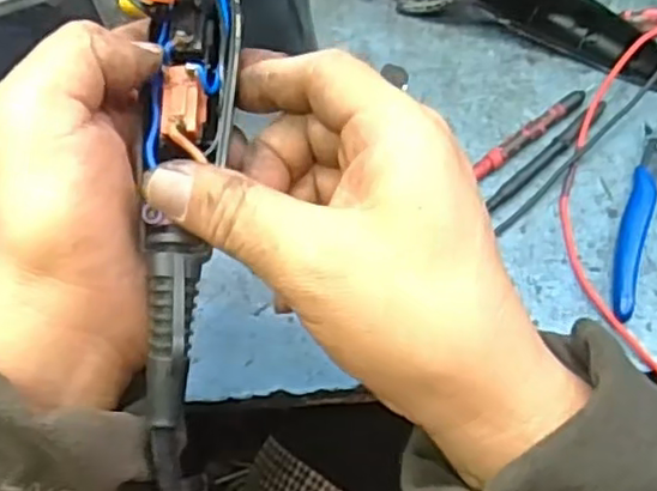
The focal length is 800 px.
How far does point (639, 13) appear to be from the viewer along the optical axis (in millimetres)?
488

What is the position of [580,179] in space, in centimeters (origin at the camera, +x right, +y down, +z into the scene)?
(14.3, -3.8, 45.1)

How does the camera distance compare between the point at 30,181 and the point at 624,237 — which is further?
the point at 624,237

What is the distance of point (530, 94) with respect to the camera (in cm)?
47.9

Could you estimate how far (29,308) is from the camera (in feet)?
0.790

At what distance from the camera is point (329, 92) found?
26.8cm

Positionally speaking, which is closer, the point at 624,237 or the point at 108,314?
the point at 108,314

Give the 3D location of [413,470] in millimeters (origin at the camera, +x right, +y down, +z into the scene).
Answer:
(30, 81, 287)

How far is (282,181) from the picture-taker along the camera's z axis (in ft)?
0.967

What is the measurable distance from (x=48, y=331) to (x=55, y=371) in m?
0.015

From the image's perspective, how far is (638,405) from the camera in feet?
0.818

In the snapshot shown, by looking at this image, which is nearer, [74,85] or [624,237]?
[74,85]

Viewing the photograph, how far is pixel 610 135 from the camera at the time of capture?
460 mm

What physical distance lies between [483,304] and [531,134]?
0.239 metres

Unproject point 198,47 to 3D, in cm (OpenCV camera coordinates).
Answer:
(-4.8, -7.3, 29.1)

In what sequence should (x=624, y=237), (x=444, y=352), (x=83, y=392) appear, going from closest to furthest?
(x=444, y=352) < (x=83, y=392) < (x=624, y=237)

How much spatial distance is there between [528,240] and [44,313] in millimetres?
274

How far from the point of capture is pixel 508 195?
44.3 centimetres

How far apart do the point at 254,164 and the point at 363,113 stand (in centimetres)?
5.4

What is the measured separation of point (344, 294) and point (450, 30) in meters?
0.314

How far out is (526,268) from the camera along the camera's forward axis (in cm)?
42.5

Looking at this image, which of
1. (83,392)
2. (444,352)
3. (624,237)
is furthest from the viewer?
(624,237)

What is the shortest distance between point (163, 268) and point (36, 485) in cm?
7.8
